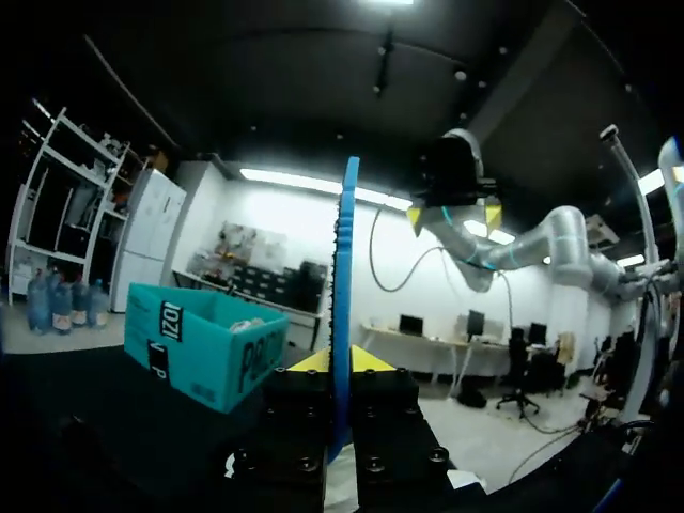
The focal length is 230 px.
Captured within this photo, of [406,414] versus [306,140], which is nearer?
[406,414]

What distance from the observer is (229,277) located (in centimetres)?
305.6

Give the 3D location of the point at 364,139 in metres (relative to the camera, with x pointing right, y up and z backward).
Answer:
(0.330, 1.789, -2.939)

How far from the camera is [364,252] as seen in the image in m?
3.294

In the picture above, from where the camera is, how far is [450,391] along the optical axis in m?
2.381

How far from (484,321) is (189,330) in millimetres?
3665

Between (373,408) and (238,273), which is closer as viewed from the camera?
(373,408)

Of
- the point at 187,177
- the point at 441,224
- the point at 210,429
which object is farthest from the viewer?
the point at 187,177

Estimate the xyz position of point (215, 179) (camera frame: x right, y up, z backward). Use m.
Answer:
(-2.157, 1.413, -3.216)

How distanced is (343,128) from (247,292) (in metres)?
2.627

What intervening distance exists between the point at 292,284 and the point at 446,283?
2.269 m

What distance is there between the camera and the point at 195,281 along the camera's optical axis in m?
3.137

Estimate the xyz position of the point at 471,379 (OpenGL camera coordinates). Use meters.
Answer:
(2.190, -1.992, -2.982)

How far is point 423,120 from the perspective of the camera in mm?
2247

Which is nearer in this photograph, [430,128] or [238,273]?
[430,128]

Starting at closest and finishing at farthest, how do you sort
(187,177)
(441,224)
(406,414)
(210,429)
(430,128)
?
1. (406,414)
2. (210,429)
3. (441,224)
4. (430,128)
5. (187,177)

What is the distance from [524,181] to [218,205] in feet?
17.002

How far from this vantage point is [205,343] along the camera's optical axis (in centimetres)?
29.4

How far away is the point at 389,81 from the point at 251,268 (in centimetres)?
286.8

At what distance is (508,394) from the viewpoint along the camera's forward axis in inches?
77.18

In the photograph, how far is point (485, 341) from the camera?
9.451 feet

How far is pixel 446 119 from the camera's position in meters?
2.097

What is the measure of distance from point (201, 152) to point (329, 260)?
109.14 inches
